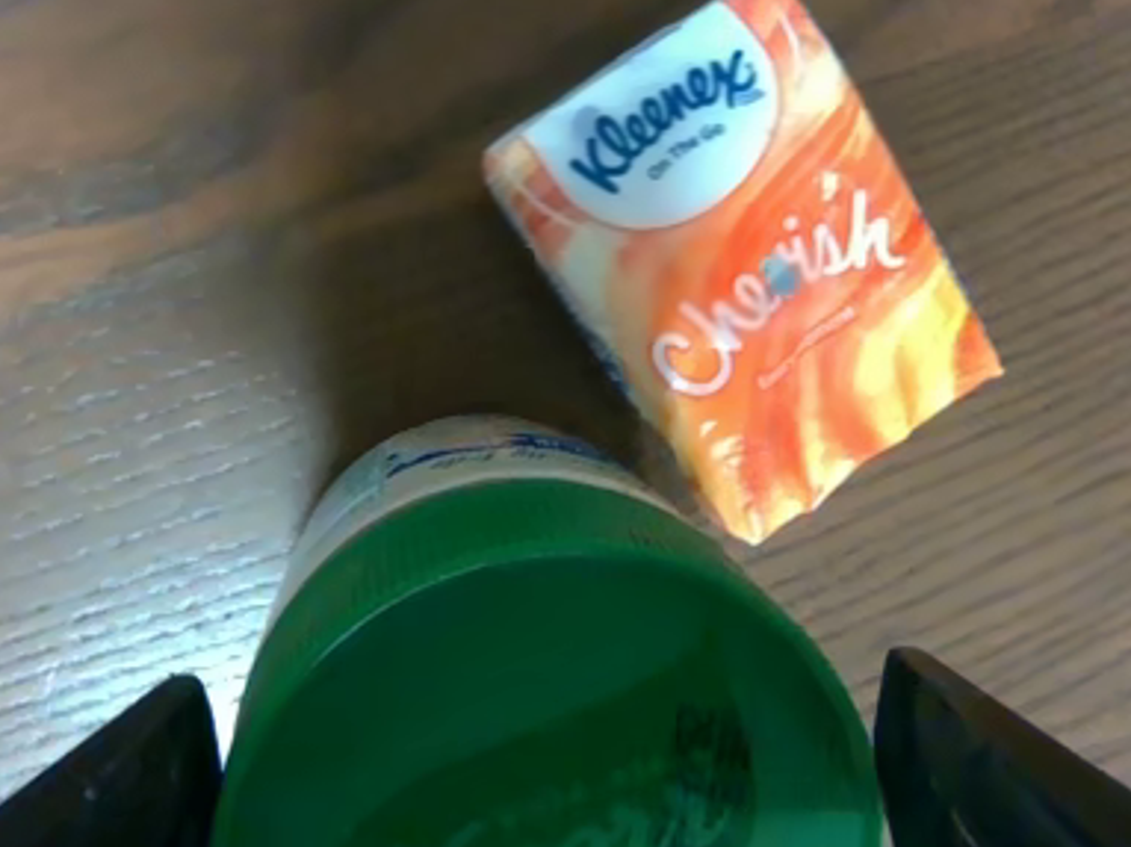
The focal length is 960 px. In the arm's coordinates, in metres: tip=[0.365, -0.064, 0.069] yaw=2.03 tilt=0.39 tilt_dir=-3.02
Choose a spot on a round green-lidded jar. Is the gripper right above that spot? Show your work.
Round green-lidded jar: pixel (476, 609)
Spot straight below the gripper: (523, 748)
Error right in the picture: about -0.005 m
Error up in the picture: about 0.017 m
Picture right, in the arm's axes = (cos(yaw), sin(yaw)) = (cos(2.03), sin(2.03)) = (-0.443, 0.896)
Picture up, in the arm's axes = (-sin(yaw), cos(yaw)) = (-0.896, -0.443)
Move = error right * picture right + error up * picture up = -0.005 * (-0.443, 0.896) + 0.017 * (-0.896, -0.443) = (-0.013, -0.012) m
Target = tip + move = (0.365, -0.064) + (-0.013, -0.012) = (0.352, -0.076) m
Distance to move = sqrt((-0.013)^2 + (-0.012)^2) = 0.018 m
Lined up (within 0.02 m)? 0.018 < 0.02, so yes
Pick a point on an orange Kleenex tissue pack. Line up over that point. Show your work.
Orange Kleenex tissue pack: pixel (748, 249)
Spot straight below the gripper: (523, 748)
Error right in the picture: about 0.040 m
Error up in the picture: about 0.055 m
Picture right, in the arm's axes = (cos(yaw), sin(yaw)) = (cos(2.03), sin(2.03)) = (-0.443, 0.896)
Picture up, in the arm's axes = (-sin(yaw), cos(yaw)) = (-0.896, -0.443)
Move = error right * picture right + error up * picture up = 0.040 * (-0.443, 0.896) + 0.055 * (-0.896, -0.443) = (-0.067, 0.011) m
Target = tip + move = (0.365, -0.064) + (-0.067, 0.011) = (0.298, -0.053) m
Distance to move = sqrt((-0.067)^2 + 0.011^2) = 0.068 m
Lined up before moving (within 0.02 m)? 0.068 >= 0.02, so no
